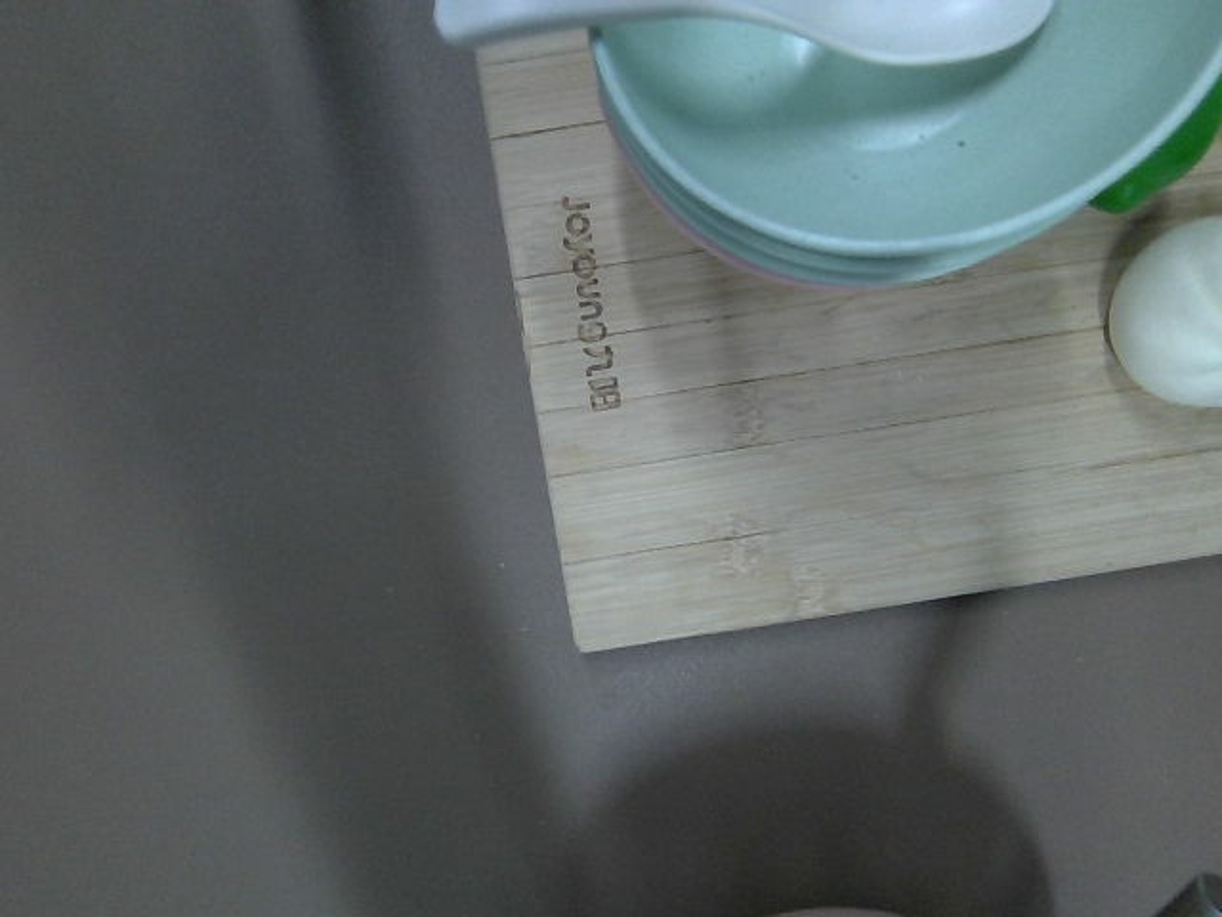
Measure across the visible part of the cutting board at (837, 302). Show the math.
True size ≈ 20.3 cm
Edge pixels: (525, 350), (1129, 259)
Size in the image = √((1129 − 525)² + (350 − 259)²) = 611 px
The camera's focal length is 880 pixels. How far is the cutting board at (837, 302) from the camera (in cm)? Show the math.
Distance from the camera = focal length × true size / size in the image = 880 × 20.3 / 611 = 29.2 cm
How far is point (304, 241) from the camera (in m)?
0.305
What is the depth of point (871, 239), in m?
0.196
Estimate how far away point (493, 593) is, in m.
0.323
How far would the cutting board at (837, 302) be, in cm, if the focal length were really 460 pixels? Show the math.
Distance from the camera = focal length × true size / size in the image = 460 × 20.3 / 611 = 15.3 cm
